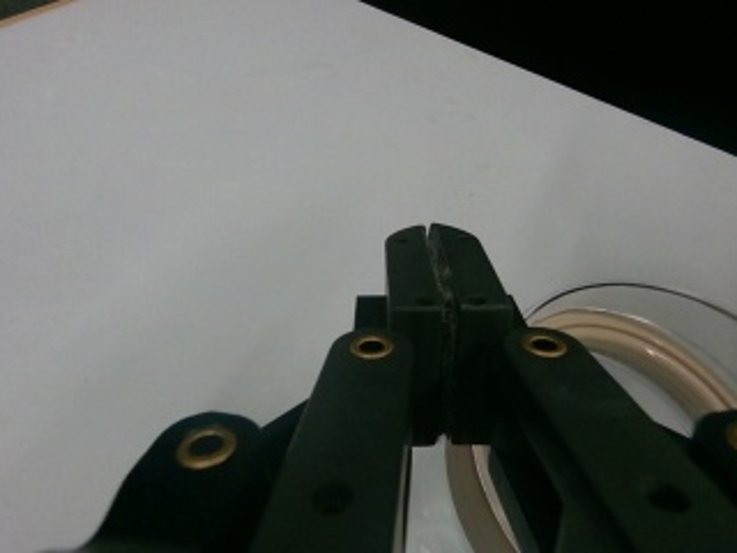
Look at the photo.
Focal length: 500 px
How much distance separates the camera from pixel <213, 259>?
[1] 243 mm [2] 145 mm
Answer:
1
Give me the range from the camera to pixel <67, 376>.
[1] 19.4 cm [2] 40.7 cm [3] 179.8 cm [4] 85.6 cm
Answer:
1
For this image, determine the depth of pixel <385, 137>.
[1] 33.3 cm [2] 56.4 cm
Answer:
1
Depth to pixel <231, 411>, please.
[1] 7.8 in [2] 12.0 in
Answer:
1
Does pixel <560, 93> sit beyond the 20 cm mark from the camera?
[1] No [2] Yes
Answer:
2
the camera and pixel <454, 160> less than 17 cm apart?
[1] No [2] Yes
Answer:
1
